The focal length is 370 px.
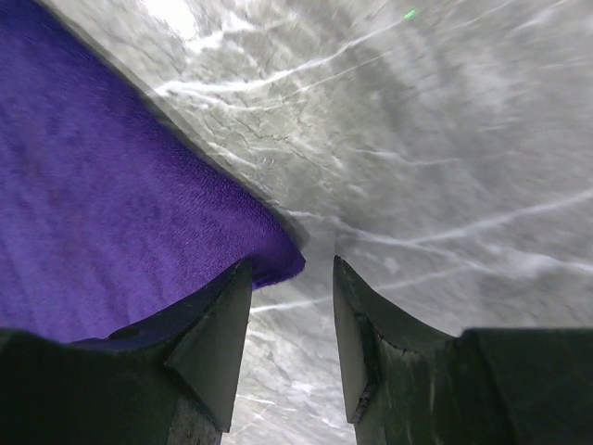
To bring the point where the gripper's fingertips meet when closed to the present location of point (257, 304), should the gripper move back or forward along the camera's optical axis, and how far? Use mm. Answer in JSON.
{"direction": "forward", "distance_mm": 27}

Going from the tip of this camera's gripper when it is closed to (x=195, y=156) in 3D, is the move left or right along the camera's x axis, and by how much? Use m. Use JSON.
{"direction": "left", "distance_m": 0.034}

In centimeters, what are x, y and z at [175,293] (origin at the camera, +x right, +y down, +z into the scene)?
(-6.0, 3.4, 17.0)

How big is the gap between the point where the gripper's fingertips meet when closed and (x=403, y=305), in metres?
0.057

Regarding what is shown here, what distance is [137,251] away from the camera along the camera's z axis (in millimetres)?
158

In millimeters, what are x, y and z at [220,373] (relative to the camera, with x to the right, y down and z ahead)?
(-22, 41, 97)

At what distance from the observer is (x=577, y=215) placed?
0.130m

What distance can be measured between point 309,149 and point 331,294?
7.1 centimetres

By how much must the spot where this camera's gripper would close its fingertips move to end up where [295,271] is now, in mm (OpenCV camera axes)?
(2, 3, 8)

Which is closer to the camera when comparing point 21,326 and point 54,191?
point 54,191

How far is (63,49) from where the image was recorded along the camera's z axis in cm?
11.4

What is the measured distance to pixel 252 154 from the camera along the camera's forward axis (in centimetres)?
13.0

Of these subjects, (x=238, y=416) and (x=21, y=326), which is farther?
(x=238, y=416)

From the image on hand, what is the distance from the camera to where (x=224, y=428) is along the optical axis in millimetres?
104

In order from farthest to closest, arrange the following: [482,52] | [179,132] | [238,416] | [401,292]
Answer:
1. [238,416]
2. [401,292]
3. [179,132]
4. [482,52]

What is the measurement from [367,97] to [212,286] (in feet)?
0.247

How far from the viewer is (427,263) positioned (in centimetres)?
15.0

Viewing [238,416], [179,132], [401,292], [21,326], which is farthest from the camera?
[238,416]

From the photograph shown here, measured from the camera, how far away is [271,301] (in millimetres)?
174

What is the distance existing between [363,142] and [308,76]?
28 mm

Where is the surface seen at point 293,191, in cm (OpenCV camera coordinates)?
(-0.4, -1.1, 13.7)

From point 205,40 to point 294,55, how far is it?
0.027 meters

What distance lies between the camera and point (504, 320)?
164 mm

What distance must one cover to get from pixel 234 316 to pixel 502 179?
101 millimetres

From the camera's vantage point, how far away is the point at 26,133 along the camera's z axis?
0.132 metres

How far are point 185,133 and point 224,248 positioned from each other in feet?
0.161

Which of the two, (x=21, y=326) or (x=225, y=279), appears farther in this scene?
(x=21, y=326)
